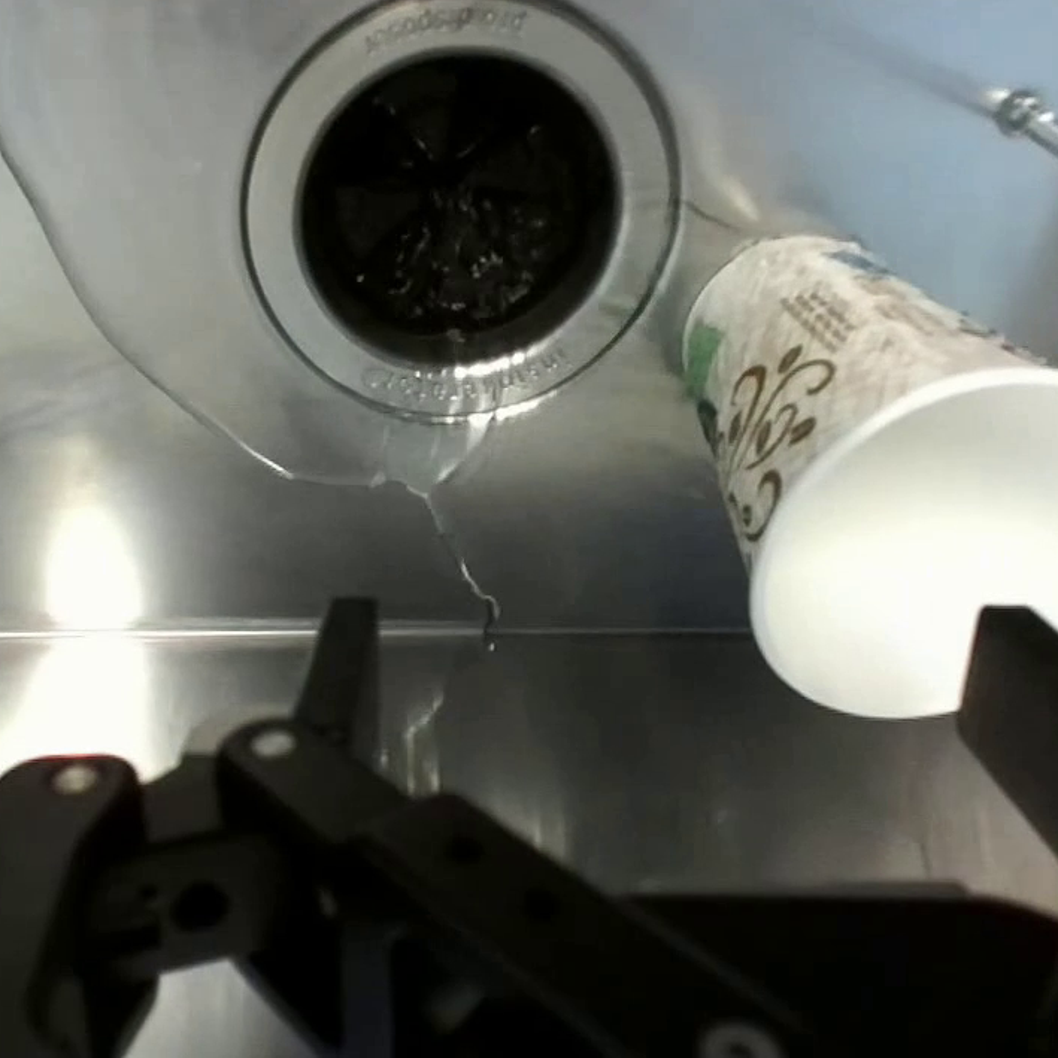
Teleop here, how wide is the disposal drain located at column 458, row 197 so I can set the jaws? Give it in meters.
0.116 meters

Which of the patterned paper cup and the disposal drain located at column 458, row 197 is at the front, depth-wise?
the patterned paper cup

